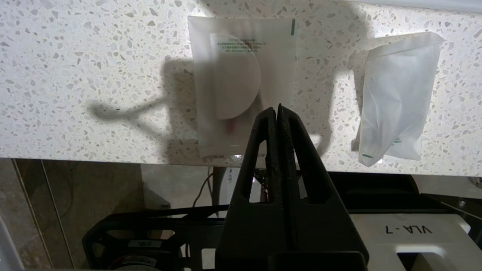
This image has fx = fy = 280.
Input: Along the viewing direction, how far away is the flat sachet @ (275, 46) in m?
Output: The depth is 0.176 m.
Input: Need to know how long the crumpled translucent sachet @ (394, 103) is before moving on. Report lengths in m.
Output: Somewhere around 0.082 m.
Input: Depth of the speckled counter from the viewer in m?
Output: Its depth is about 0.182 m.
